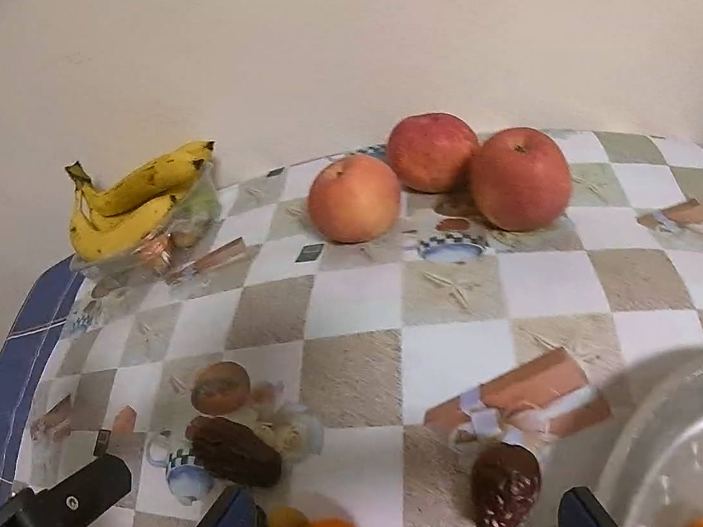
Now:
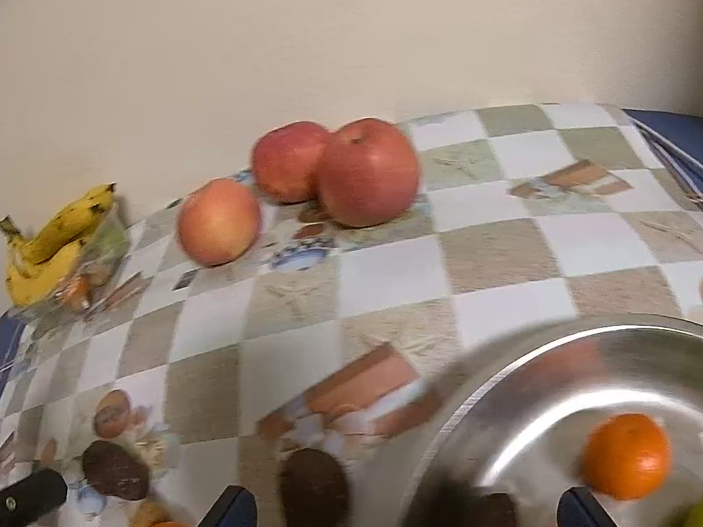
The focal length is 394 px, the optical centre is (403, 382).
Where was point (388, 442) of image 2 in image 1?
[563, 441]
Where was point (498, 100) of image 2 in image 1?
[611, 125]
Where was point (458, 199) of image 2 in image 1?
[594, 219]
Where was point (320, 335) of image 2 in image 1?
[491, 332]
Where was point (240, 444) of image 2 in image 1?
[405, 433]
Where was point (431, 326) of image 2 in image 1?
[596, 337]
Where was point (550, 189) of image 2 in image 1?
[669, 224]
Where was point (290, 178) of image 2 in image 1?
[436, 168]
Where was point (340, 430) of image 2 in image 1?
[518, 426]
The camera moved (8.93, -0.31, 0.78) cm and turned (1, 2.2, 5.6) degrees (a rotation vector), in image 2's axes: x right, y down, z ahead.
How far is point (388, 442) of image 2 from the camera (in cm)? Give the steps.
Match in image 1: (563, 441)
Lens distortion: too large to triangulate
Estimated depth ≈ 19.4 cm
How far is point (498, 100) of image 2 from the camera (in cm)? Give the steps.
Match in image 1: (611, 125)
Lens distortion: too large to triangulate
Estimated depth ≈ 32.1 cm
